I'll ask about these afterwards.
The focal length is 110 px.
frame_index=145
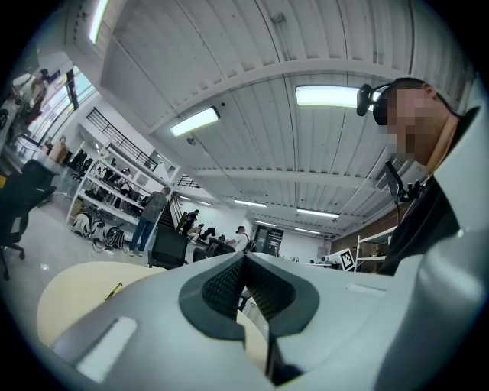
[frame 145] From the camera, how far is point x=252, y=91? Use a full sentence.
The camera's distance to point x=252, y=91 comes out to 4.0 feet.

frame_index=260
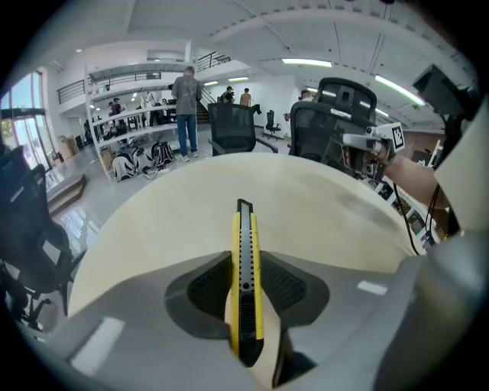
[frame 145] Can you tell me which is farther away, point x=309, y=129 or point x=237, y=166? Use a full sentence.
Seen from the camera, of point x=309, y=129 and point x=237, y=166 the further one is point x=237, y=166.

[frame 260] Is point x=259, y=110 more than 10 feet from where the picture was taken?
Yep.

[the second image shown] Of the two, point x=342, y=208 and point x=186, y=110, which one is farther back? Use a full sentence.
Depth comparison of point x=342, y=208 and point x=186, y=110: the farther is point x=186, y=110.

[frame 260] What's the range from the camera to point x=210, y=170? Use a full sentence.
Measured from the camera, point x=210, y=170 is 1.1 feet away.

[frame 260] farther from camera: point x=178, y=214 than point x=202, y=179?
Nope.

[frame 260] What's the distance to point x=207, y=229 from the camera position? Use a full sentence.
Relative to the camera, point x=207, y=229 sits at a depth of 0.6 feet.

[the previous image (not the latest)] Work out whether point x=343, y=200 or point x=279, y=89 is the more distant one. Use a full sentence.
Of point x=343, y=200 and point x=279, y=89, the more remote from the camera is point x=343, y=200.

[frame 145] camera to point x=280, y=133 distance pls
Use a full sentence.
Measured from the camera, point x=280, y=133 is 5.5 feet away.

